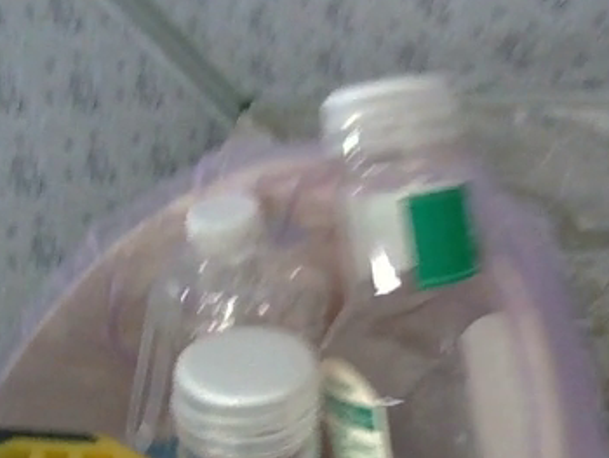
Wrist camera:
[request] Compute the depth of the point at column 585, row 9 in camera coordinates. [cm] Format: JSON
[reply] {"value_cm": 54.9}
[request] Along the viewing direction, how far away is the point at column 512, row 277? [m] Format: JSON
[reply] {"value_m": 0.190}
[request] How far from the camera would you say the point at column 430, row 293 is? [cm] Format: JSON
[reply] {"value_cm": 19.1}
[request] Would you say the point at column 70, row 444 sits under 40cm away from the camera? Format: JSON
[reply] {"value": true}
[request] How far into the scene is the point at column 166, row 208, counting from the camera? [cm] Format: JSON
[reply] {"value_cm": 31.4}
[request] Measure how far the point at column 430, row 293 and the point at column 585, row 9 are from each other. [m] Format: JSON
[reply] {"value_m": 0.455}
